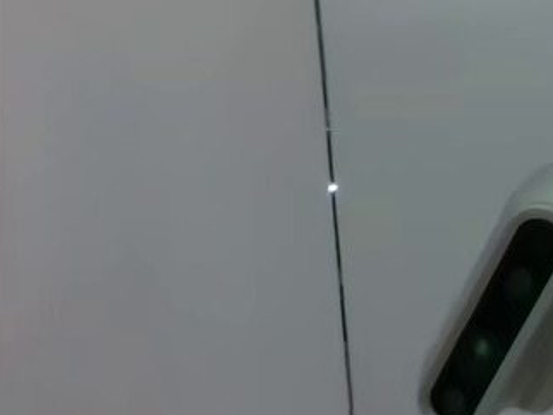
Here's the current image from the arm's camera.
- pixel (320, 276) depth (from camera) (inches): 33.9
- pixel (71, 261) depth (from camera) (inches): 23.4
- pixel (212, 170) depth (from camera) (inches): 29.2
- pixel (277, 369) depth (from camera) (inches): 30.6
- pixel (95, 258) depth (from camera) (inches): 24.2
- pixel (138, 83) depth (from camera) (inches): 26.7
